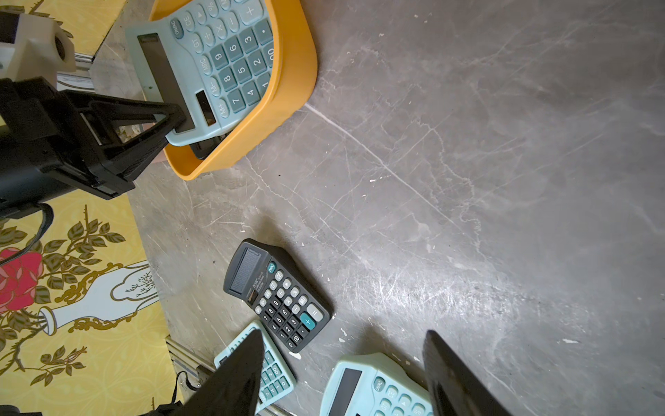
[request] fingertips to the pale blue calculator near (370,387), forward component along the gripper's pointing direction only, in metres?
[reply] 0.084 m.
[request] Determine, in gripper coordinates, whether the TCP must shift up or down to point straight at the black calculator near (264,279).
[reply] Down.
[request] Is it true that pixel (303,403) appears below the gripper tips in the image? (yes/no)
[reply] Yes.
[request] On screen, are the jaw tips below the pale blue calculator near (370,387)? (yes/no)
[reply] No.
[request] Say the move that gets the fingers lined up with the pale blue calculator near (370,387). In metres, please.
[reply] Right by 0.033 m, then down by 0.187 m.
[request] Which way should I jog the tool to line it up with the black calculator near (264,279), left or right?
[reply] Left.
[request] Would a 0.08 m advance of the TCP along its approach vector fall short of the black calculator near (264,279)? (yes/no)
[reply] Yes.
